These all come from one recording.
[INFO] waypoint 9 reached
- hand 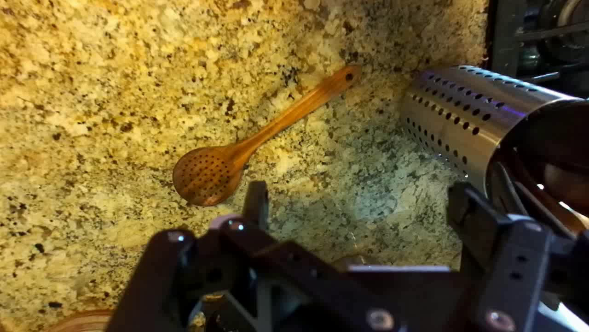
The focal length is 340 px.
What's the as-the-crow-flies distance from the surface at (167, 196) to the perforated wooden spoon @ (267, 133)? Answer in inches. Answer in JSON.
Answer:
{"result_in": 6.4}
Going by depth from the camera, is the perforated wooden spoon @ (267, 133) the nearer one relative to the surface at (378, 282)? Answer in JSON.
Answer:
{"result": false}
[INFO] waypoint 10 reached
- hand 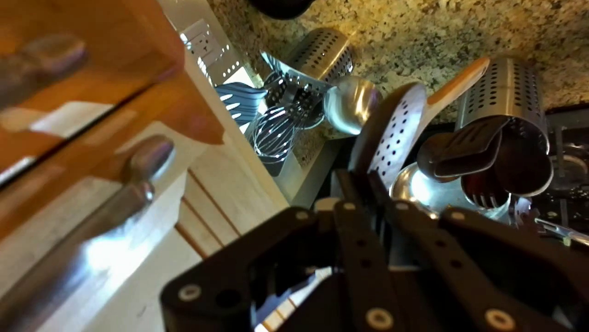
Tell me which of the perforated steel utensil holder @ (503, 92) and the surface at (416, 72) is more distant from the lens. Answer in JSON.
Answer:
{"result": "surface at (416, 72)"}
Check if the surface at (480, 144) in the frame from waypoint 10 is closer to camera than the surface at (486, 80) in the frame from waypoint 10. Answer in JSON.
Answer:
{"result": true}
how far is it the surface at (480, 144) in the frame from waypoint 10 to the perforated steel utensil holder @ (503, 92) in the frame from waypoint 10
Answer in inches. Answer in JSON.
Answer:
{"result_in": 5.9}
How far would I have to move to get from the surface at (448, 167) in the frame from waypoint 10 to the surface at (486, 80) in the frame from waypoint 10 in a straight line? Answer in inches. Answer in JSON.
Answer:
{"result_in": 8.4}
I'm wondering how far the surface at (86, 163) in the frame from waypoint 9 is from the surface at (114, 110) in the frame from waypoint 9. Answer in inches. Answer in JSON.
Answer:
{"result_in": 3.2}
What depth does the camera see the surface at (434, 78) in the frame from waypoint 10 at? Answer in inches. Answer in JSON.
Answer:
{"result_in": 25.3}
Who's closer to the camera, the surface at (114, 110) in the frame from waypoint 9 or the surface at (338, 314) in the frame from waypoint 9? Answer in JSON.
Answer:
{"result": "surface at (338, 314) in the frame from waypoint 9"}
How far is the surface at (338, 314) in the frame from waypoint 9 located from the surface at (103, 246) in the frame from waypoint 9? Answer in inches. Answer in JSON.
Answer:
{"result_in": 19.6}
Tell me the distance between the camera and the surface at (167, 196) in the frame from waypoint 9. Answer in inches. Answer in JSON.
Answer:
{"result_in": 18.1}
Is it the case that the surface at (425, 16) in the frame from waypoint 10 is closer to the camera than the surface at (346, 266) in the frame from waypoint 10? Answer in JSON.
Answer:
{"result": false}
